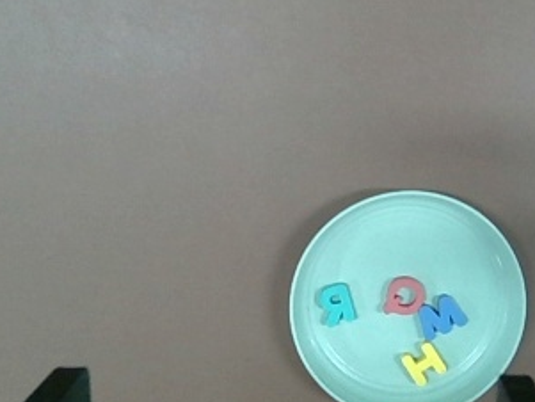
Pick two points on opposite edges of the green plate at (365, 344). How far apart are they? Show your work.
Real size ~ 20.0 cm
Opposite edges: (290, 305), (525, 305)
Apparent size = 525 - 290 = 235 px
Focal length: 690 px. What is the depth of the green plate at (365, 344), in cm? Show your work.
Depth = focal length * real size / apparent size = 690 * 20.0 / 235 = 58.7 cm
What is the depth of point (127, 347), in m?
0.601
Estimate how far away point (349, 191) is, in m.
0.598
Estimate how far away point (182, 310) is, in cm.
60.1
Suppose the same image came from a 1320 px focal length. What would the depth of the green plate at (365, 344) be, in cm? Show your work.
Depth = focal length * real size / apparent size = 1320 * 20.0 / 235 = 112.3 cm
